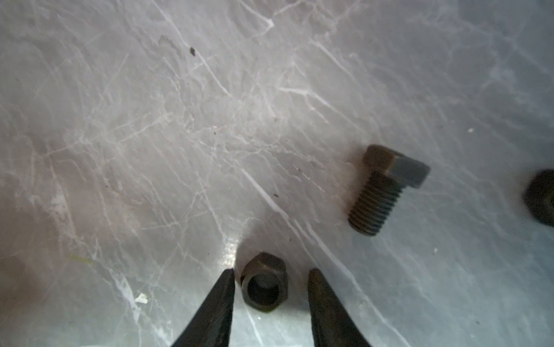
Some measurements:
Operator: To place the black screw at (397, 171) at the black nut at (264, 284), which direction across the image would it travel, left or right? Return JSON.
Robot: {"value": "left"}
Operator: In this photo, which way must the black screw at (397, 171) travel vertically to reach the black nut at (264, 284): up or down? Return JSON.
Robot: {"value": "down"}
